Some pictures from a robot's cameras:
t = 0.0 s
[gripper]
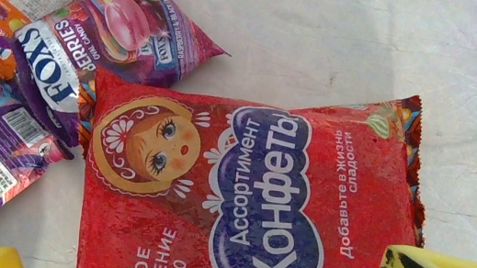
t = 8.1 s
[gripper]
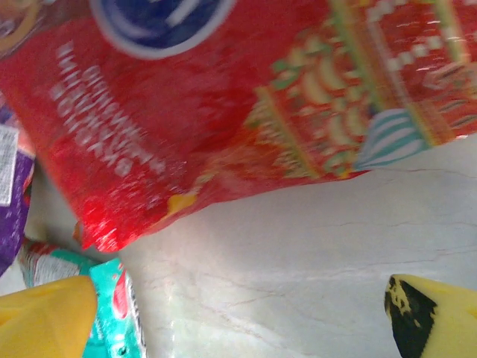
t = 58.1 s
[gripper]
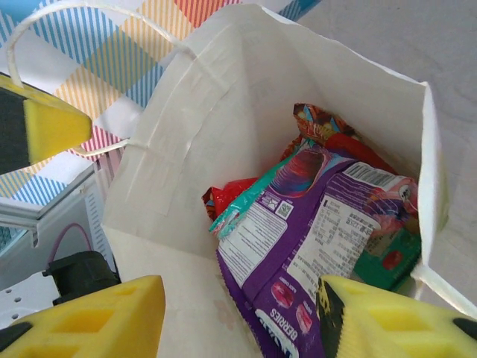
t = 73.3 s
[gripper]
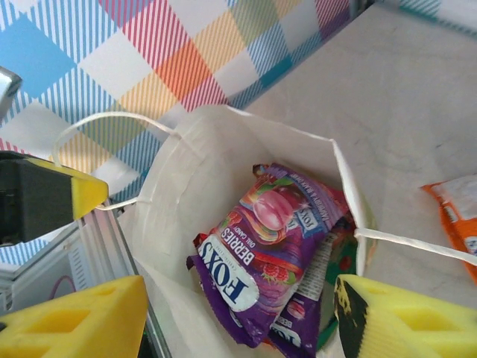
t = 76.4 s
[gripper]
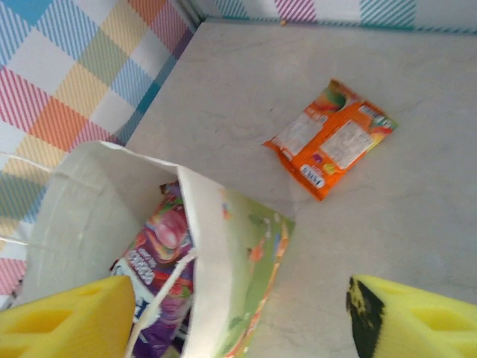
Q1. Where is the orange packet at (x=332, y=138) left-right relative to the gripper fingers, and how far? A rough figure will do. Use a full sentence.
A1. To be in line with the orange packet at (x=332, y=138), the fingertips should slide 14 cm to the right.

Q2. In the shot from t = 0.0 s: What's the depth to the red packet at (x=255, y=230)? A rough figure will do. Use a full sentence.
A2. The range from the camera to the red packet at (x=255, y=230) is 20 cm.

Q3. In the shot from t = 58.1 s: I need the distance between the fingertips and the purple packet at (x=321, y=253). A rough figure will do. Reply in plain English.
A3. Distance from the fingertips to the purple packet at (x=321, y=253): 11 cm.

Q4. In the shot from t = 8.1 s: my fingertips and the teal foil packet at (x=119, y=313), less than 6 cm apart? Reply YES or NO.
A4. NO

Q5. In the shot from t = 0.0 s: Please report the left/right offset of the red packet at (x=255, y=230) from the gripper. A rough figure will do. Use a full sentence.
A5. The lateral move that lines the hand up with the red packet at (x=255, y=230) is 3 cm to the right.

